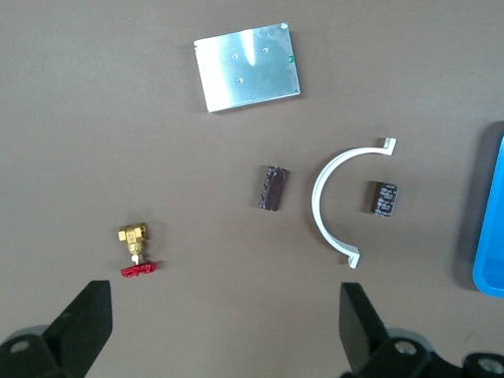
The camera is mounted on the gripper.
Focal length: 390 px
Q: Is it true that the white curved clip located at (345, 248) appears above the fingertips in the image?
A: Yes.
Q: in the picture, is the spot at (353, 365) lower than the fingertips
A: Yes.
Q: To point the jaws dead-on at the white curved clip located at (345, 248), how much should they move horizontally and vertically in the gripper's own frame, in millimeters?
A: It's 150 millimeters to the right and 108 millimeters down in the gripper's frame.
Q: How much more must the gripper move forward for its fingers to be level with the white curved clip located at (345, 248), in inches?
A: Around 15.8 inches forward.
